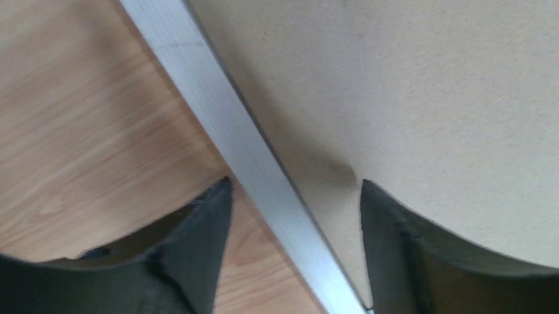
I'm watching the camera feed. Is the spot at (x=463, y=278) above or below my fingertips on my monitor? below
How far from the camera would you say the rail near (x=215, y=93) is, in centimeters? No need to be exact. 13 centimeters
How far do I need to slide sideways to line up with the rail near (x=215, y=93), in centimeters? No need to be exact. 3 centimeters to the left
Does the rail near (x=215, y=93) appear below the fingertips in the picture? no
